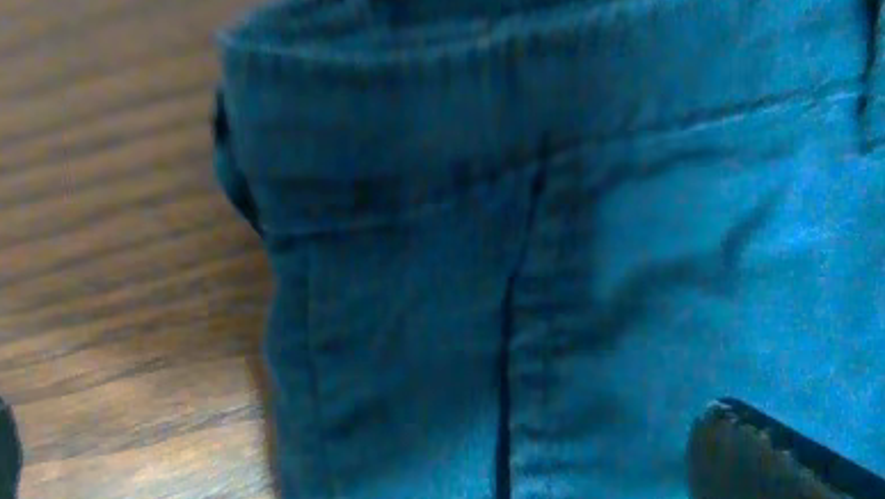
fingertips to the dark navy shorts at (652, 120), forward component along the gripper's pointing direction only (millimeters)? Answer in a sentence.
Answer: The approach depth from the fingertips to the dark navy shorts at (652, 120) is about 51 mm.
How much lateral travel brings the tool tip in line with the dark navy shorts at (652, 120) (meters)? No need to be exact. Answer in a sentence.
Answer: Lining my fingers up with the dark navy shorts at (652, 120) takes a sideways move of 0.05 m right.
